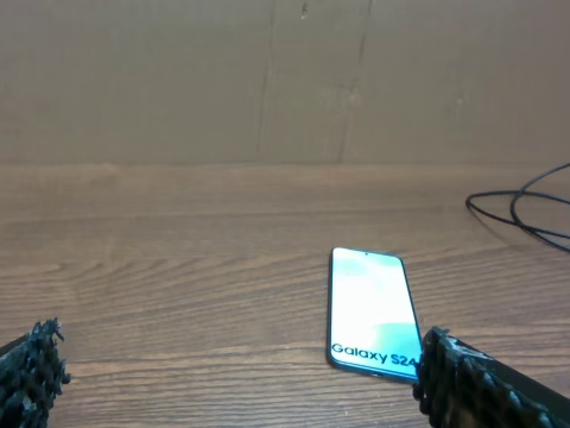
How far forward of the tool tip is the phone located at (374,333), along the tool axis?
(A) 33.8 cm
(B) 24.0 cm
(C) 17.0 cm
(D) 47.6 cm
(C)
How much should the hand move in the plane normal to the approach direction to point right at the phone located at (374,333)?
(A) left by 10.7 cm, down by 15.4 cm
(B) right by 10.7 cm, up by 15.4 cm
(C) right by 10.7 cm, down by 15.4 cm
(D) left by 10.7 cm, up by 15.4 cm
(C)
